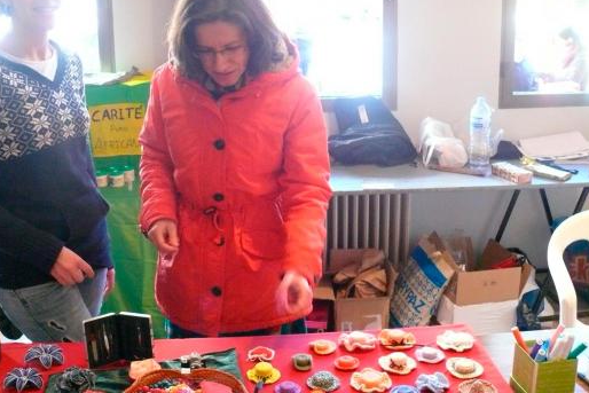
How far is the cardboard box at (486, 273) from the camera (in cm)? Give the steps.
Edge pixels: (497, 242), (458, 305)
True span parallel to the image plane: about 30.1 cm
Span in the image = sqrt((497 - 458)^2 + (305 - 242)^2) = 74 px
Focal length: about 620 px
Distance from the camera = focal length * true span / span in the image = 620 * 30.1 / 74 = 252.2 cm
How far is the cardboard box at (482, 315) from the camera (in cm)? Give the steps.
Edge pixels: (437, 313), (515, 318)
True span parallel to the image plane: about 32.1 cm
Span in the image = sqrt((515 - 437)^2 + (318 - 313)^2) = 78 px
Distance from the camera = focal length * true span / span in the image = 620 * 32.1 / 78 = 255.2 cm
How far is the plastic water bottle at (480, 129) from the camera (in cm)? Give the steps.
Edge pixels: (481, 96), (479, 167)
True span parallel to the image plane: about 31.7 cm
Span in the image = sqrt((481 - 479)^2 + (167 - 96)^2) = 71 px
Distance from the camera = focal length * true span / span in the image = 620 * 31.7 / 71 = 276.8 cm
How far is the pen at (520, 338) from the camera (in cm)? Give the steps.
Edge pixels: (514, 327), (528, 353)
True span parallel to the image plane: about 5.2 cm
Span in the image = sqrt((528 - 514)^2 + (353 - 327)^2) = 30 px
Distance from the camera = focal length * true span / span in the image = 620 * 5.2 / 30 = 107.5 cm
